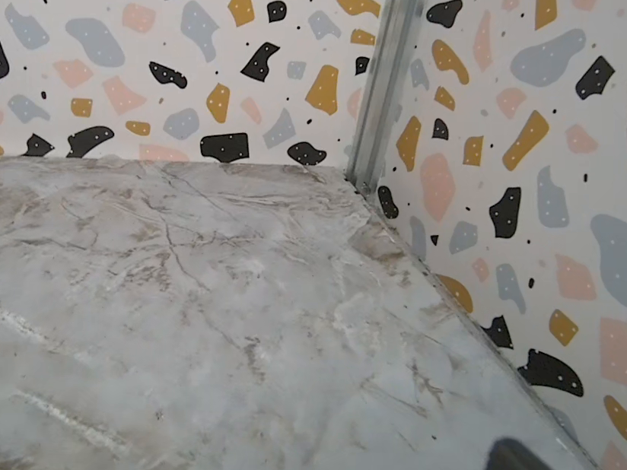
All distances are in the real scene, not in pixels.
The spot at pixel column 138, row 366 to the spot at pixel column 527, row 404, how far?
=> 9.2 inches.
Which has the lower depth value, the spot at pixel column 138, row 366 or the spot at pixel column 527, row 404?
=> The spot at pixel column 138, row 366.
Can you tell how far the spot at pixel column 138, row 266 is from the camera?
=> 14.3 inches.
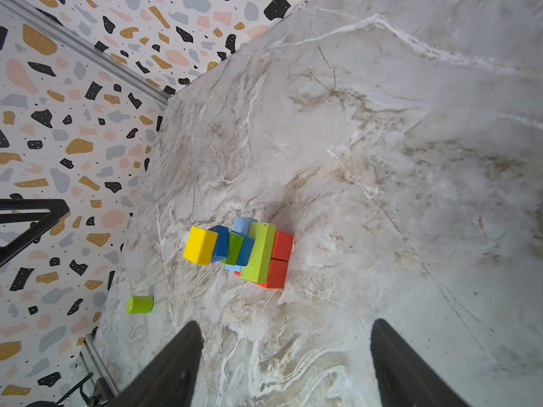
The spot at pixel column 52, row 34 to the spot at pixel column 344, row 196, how far?
=> 33.8 inches.
Which has the lower depth value, the spot at pixel column 344, row 196 or the spot at pixel column 461, row 393?
=> The spot at pixel column 461, row 393.
Can you tell how far the spot at pixel column 90, row 375 is from the camera?
=> 21.4 inches.
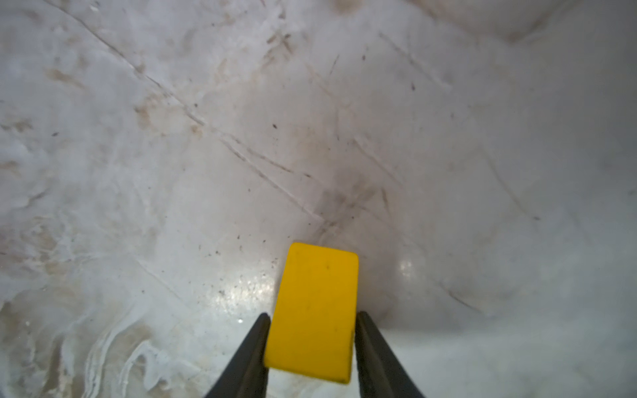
The spot at pixel column 482, row 99 to the spot at pixel column 175, row 190, how far?
=> 4.9 inches.
Which has the lower depth value, the spot at pixel column 227, row 352 or the spot at pixel column 130, row 76?
=> The spot at pixel column 130, row 76.
Can you tell how far the spot at pixel column 175, row 190 is from the camera?
=> 3.8 inches.
